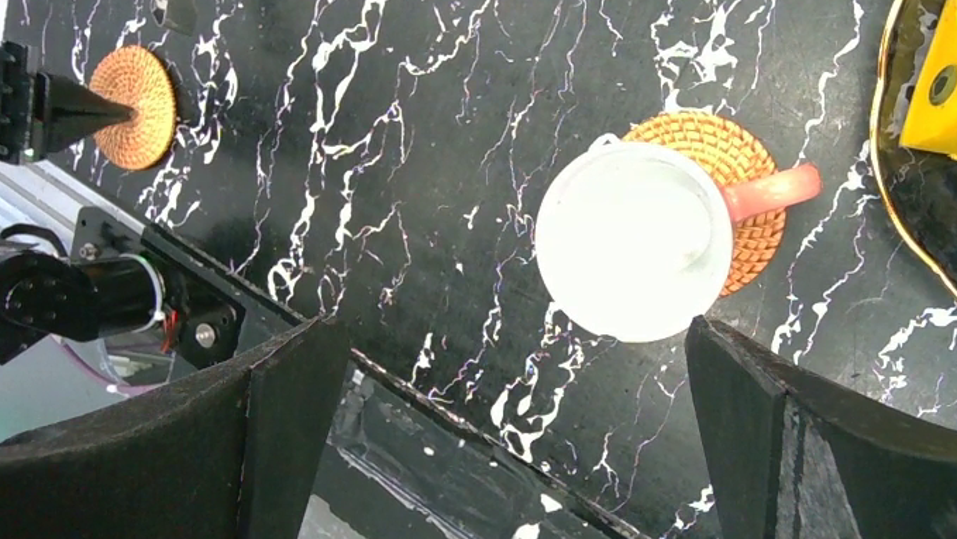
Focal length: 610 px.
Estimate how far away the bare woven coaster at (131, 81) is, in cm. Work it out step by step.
Physical size: about 9.8 cm
Opposite edges: (127, 46), (140, 168)
Size in the image = sqrt((140 - 127)^2 + (168 - 46)^2) = 123 px
Depth = focal length * physical size / size in the image = 610 * 9.8 / 123 = 48.6 cm
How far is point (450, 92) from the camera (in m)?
0.39
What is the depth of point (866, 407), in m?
0.09
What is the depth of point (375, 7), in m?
0.41
